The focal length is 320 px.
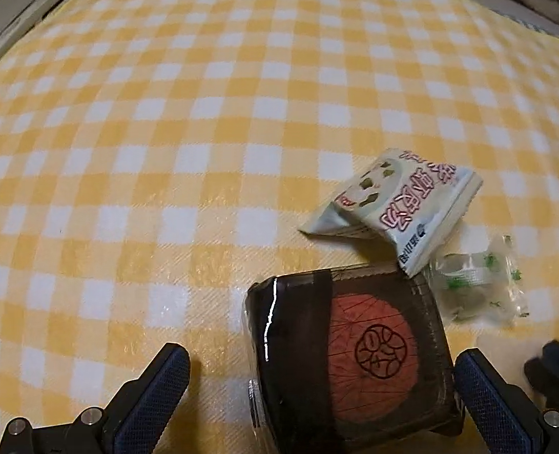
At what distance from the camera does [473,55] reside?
0.551 ft

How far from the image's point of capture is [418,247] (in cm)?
9.3

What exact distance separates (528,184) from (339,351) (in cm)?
12.9

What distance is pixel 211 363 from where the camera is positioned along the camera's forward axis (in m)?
0.10

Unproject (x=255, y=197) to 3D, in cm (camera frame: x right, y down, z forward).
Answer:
(-0.9, -1.2, 12.7)

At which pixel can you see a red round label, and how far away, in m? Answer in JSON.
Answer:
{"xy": [361, 355], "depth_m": 0.084}

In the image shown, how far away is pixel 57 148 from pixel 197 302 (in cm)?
12.6

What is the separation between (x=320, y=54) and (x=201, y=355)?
16.9 cm

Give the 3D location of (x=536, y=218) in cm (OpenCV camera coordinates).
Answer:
(12.1, -0.8, 11.6)

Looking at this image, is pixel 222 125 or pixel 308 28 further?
pixel 308 28

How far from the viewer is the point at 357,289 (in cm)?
9.3

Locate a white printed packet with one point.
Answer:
(397,203)

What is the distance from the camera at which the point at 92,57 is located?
0.591 feet

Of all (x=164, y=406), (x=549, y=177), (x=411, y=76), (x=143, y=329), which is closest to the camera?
(x=164, y=406)

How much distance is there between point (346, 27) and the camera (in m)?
0.18

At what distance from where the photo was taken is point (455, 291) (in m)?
0.10

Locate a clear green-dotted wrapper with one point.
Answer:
(474,282)

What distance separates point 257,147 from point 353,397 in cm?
10.6

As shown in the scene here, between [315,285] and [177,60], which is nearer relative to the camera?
[315,285]

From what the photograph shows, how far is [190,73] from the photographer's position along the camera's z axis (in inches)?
6.48
